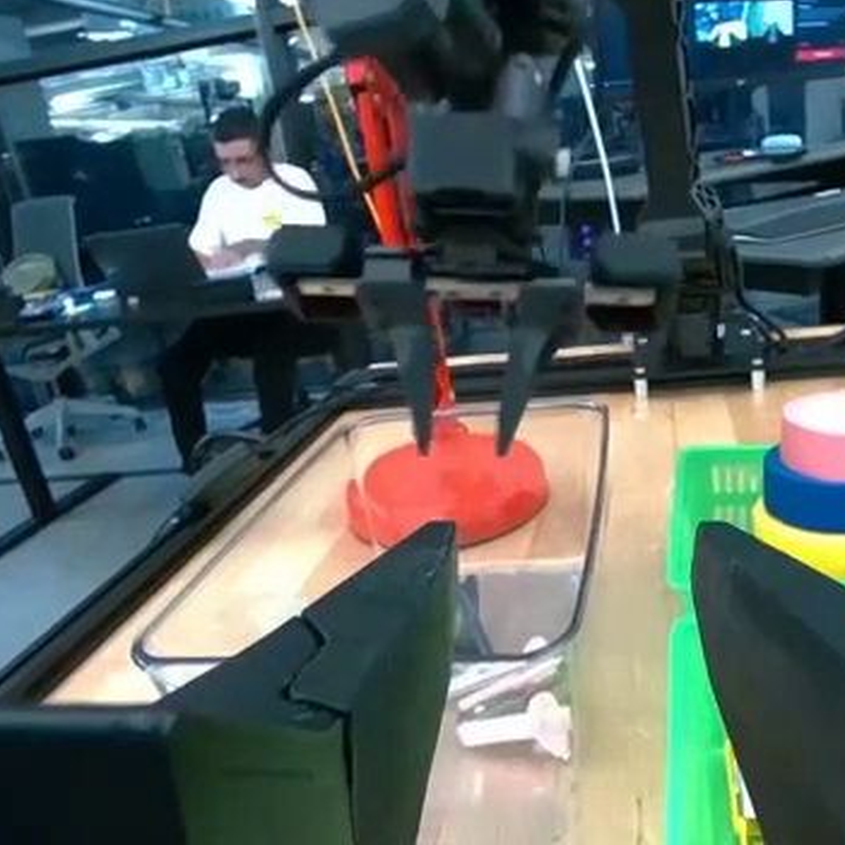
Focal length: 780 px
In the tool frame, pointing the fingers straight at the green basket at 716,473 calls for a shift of 118 millimetres to the right and 135 millimetres down.
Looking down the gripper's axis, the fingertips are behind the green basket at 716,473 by 334 millimetres.
